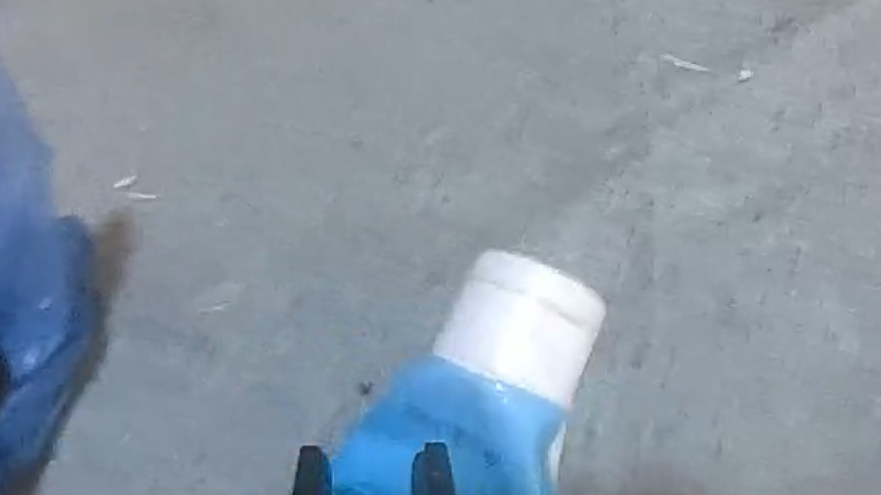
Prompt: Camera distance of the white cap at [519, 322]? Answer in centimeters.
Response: 14.1 centimeters

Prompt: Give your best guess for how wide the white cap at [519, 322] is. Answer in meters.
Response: 0.026 meters

